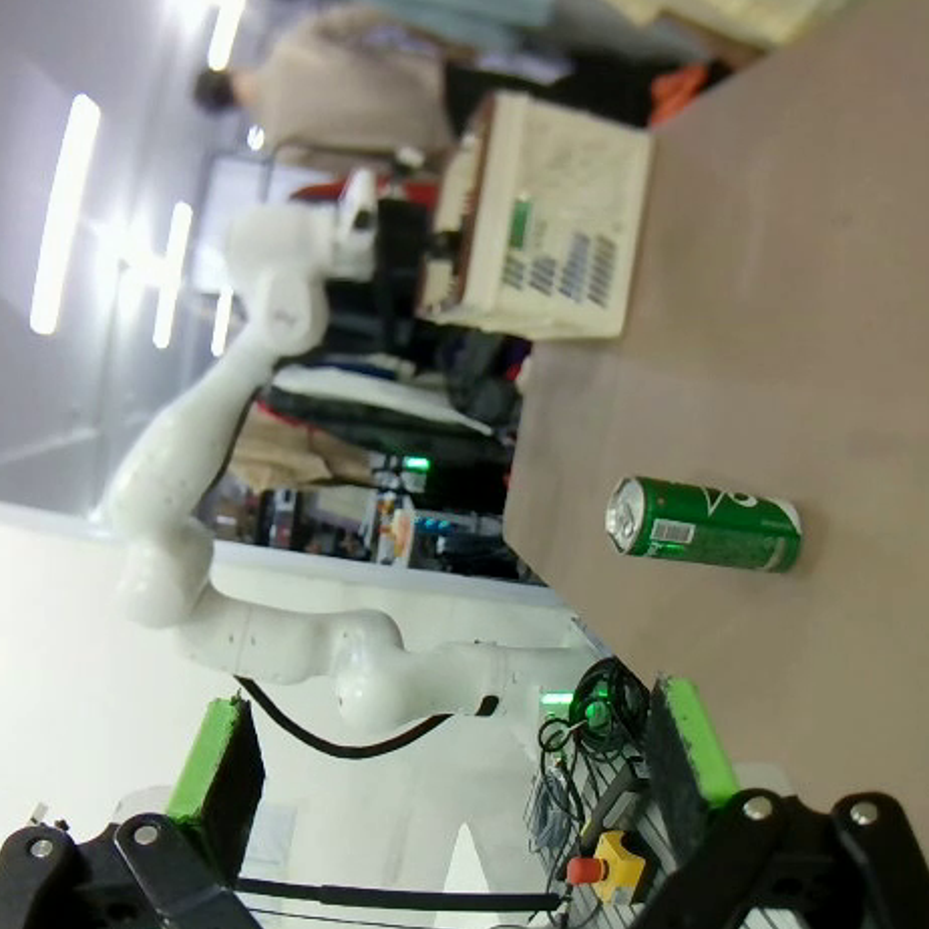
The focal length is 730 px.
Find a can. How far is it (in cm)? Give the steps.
Location: (656, 519)
Opposite edges: (699, 561), (708, 487)
Size in pixels = √((708 − 699)² + (561 − 487)²) = 75 px
Actual size ≈ 4.8 cm
Distance from the camera = focal length × actual size ÷ size in pixels = 730 × 4.8 ÷ 75 = 46.7 cm
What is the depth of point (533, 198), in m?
0.776
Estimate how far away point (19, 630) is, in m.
1.732
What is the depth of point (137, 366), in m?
3.946
